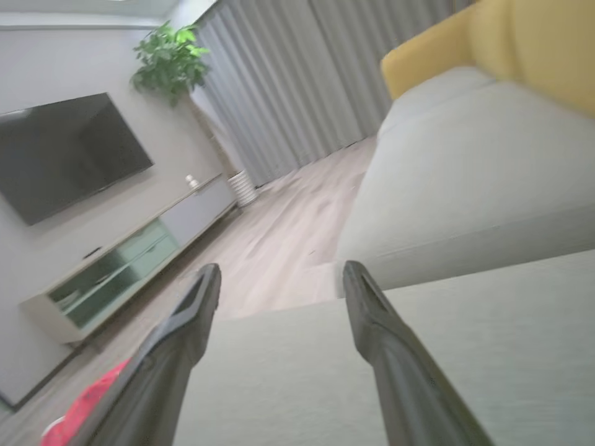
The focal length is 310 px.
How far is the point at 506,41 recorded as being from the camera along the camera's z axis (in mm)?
1324

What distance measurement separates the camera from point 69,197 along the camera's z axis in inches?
86.17

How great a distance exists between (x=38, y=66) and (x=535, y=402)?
3.394 meters

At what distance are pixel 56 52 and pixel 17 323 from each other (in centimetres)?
224.7

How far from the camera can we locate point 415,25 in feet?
10.459

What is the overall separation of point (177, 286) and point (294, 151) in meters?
2.543

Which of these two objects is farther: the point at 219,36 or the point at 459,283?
the point at 219,36

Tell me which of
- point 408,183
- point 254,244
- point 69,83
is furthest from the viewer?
point 69,83

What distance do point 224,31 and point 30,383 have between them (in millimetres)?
3947

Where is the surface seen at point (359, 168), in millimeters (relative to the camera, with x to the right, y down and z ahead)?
(516, -461, 2662)

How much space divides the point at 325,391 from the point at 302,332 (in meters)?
0.119

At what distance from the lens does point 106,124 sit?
264.0cm

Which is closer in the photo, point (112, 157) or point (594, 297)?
point (594, 297)

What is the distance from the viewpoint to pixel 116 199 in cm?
261.0

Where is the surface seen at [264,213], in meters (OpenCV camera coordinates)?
(-0.319, -0.091, 2.903)

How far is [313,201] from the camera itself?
2458 millimetres

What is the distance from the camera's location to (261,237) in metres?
2.283

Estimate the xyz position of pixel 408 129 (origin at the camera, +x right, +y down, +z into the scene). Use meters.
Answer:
(0.439, -0.371, 1.270)

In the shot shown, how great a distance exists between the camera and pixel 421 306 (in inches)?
14.28

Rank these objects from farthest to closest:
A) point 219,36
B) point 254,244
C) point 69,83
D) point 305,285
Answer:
point 219,36 → point 69,83 → point 254,244 → point 305,285

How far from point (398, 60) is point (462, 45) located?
1.504 ft

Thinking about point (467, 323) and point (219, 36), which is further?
point (219, 36)

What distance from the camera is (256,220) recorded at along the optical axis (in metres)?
2.828
